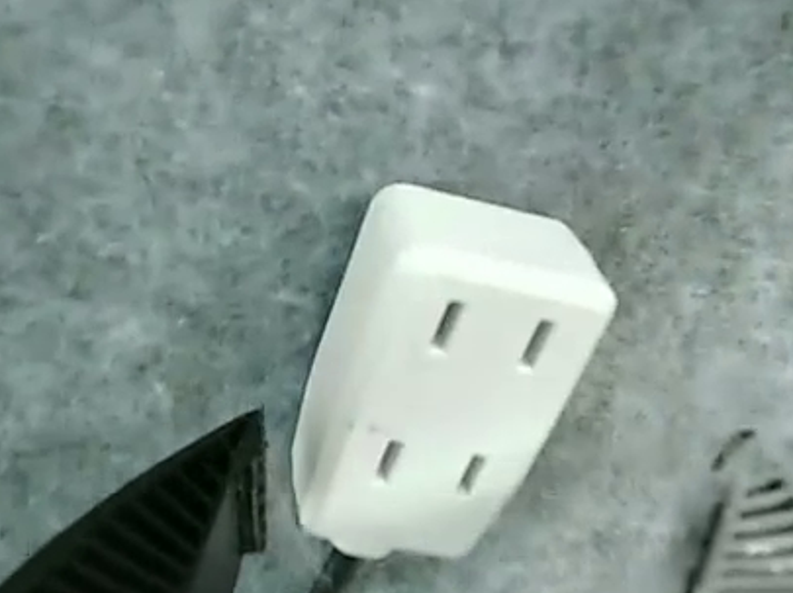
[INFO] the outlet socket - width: 3.3 cm
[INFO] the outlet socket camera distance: 10.8 cm
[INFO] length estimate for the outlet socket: 5.1 cm
